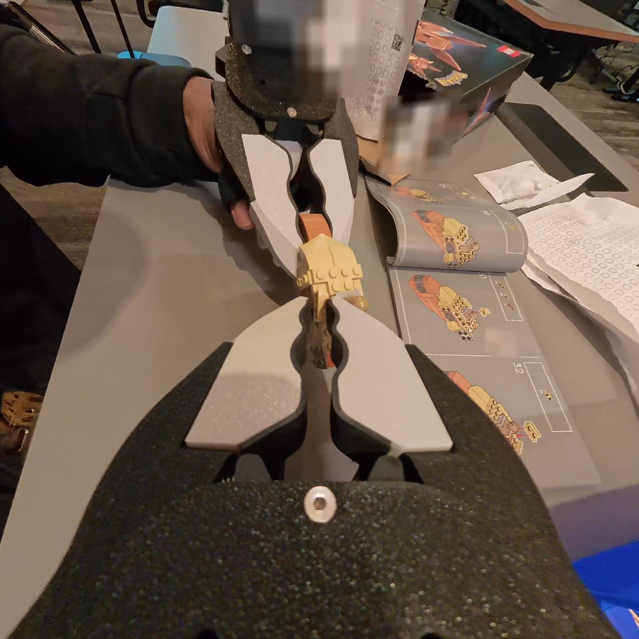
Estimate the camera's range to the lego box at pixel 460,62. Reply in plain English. Measured from the camera, the lego box at pixel 460,62 is 35.4 centimetres away.
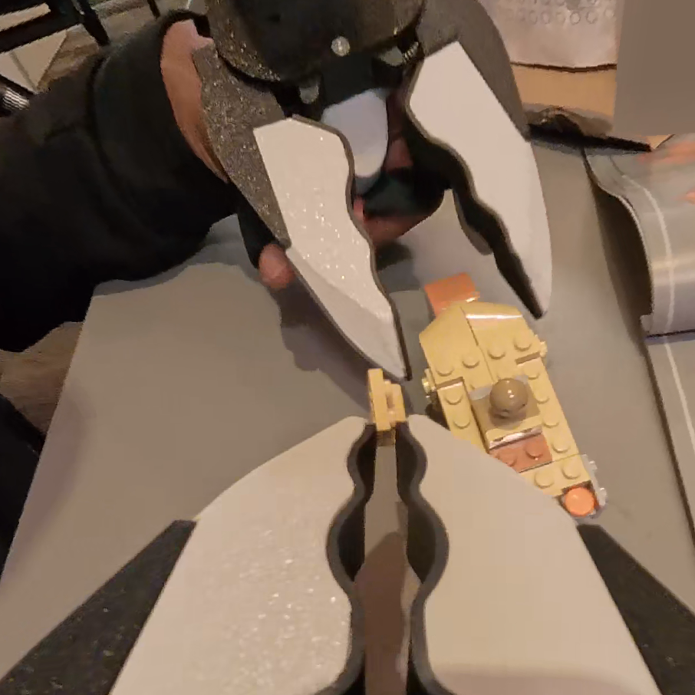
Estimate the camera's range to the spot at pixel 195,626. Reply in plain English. Measured from the camera, the spot at pixel 195,626 is 7.4 centimetres away.
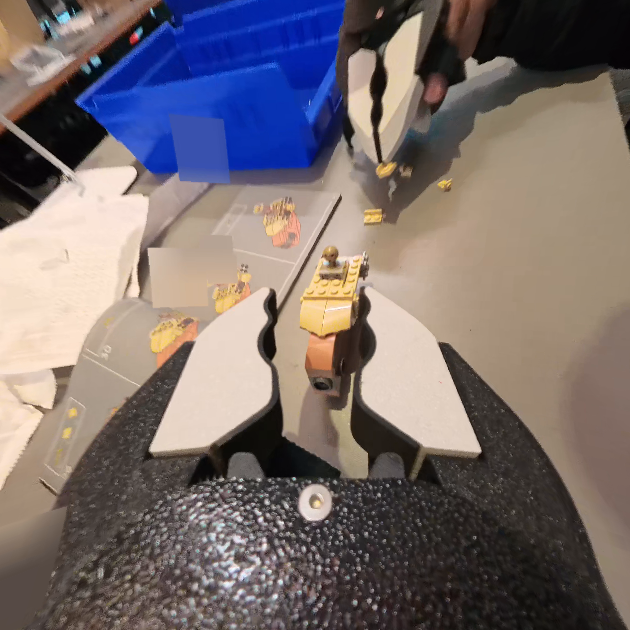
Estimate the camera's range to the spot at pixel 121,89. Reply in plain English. Measured from the camera, the spot at pixel 121,89 is 37.0 centimetres away.
